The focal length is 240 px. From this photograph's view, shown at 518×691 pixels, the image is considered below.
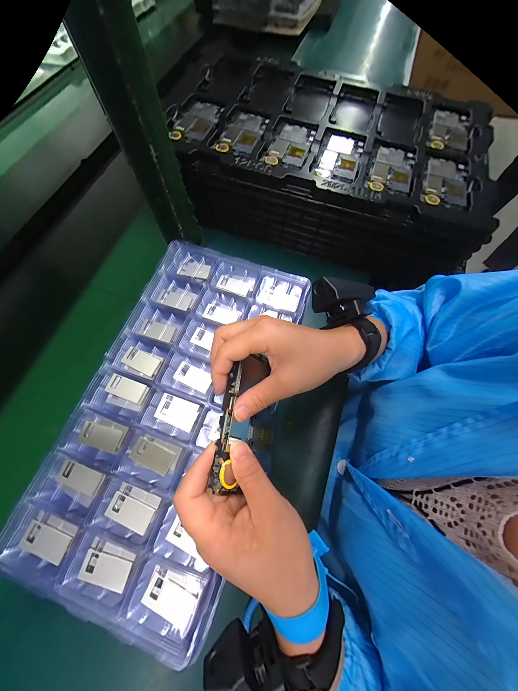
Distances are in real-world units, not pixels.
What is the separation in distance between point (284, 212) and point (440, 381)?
0.346 meters

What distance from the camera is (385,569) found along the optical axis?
0.610 ft

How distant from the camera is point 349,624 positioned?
0.648ft

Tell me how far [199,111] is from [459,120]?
1.525 ft

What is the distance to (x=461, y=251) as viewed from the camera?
0.361m

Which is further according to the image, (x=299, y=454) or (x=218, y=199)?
(x=218, y=199)

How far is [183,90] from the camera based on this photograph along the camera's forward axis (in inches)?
18.59

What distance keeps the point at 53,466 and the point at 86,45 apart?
0.382 meters

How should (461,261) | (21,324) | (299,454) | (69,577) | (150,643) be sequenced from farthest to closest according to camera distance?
1. (21,324)
2. (461,261)
3. (299,454)
4. (69,577)
5. (150,643)

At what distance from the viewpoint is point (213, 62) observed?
0.473 meters

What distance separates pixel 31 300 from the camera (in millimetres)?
585

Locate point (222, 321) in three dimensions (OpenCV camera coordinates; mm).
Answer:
(-46, -31, 300)

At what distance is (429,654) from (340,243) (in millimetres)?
466

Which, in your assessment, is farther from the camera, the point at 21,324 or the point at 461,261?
the point at 21,324

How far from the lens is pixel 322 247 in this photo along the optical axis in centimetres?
44.4

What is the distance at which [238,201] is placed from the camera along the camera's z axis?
41.0 cm

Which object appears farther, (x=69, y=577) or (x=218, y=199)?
(x=218, y=199)

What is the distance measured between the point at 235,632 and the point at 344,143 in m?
0.627

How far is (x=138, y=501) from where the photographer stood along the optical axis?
23.2 cm

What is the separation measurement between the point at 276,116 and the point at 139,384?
497 mm

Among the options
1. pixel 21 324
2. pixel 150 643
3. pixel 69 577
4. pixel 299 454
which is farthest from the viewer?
pixel 21 324

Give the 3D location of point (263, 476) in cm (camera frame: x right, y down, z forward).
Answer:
(0.3, 9.9, 17.9)

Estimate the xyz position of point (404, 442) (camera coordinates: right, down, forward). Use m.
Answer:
(0.131, 0.087, 0.213)
